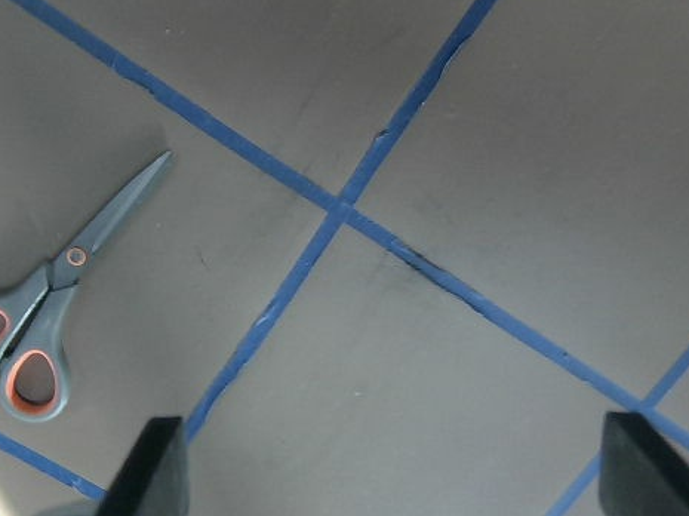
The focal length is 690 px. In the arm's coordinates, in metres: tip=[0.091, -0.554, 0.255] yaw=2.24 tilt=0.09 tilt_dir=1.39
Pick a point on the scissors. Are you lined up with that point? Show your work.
Scissors: pixel (8, 331)
Where the gripper would land: (348, 206)
Error right in the picture ≈ -0.198 m
Error up in the picture ≈ -0.065 m
Picture right, in the arm's axes = (cos(yaw), sin(yaw)) = (cos(2.24), sin(2.24)) = (-0.620, 0.784)
Picture up, in the arm's axes = (-sin(yaw), cos(yaw)) = (-0.784, -0.620)
Move = error right · picture right + error up · picture up = -0.198 · (-0.620, 0.784) + (-0.065) · (-0.784, -0.620) = (0.174, -0.115) m
Target = tip + move = (0.091, -0.554) + (0.174, -0.115) = (0.265, -0.669) m
Length of the move = √(0.174² + (-0.115)²) = 0.209 m
Lined up (within 0.02 m)? 0.209 ≥ 0.02, so no
